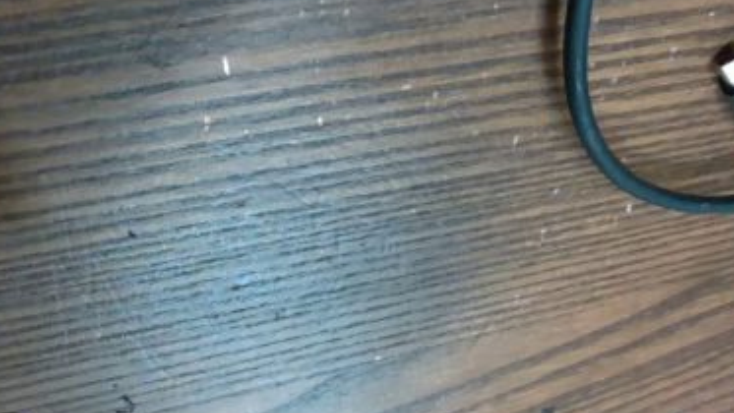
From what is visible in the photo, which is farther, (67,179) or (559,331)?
(559,331)

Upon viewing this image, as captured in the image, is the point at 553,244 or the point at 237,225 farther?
the point at 553,244

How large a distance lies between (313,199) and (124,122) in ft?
0.124

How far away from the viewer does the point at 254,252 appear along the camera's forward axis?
0.421 ft

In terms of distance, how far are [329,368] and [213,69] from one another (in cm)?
7.7

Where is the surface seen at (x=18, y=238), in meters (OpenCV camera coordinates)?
(-0.063, 0.006, 0.113)

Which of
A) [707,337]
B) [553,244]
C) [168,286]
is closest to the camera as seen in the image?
[168,286]

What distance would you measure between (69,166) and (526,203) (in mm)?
92

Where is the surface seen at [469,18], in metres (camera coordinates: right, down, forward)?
(0.018, -0.033, 0.115)

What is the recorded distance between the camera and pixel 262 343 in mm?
141

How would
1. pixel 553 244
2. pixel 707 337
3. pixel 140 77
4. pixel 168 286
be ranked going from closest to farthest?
pixel 140 77 → pixel 168 286 → pixel 553 244 → pixel 707 337

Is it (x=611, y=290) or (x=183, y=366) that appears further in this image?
(x=611, y=290)

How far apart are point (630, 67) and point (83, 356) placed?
0.126 meters

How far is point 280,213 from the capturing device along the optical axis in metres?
0.125

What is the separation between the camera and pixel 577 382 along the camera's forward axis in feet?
0.595

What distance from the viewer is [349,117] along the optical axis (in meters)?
0.119

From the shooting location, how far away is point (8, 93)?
100 mm

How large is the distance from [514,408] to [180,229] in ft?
0.362

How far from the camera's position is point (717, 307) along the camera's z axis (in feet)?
0.594

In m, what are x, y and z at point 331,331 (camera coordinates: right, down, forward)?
(-0.008, 0.029, 0.145)

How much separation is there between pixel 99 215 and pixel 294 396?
0.066 metres

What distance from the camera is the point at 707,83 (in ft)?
0.453

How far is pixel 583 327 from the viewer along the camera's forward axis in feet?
0.553
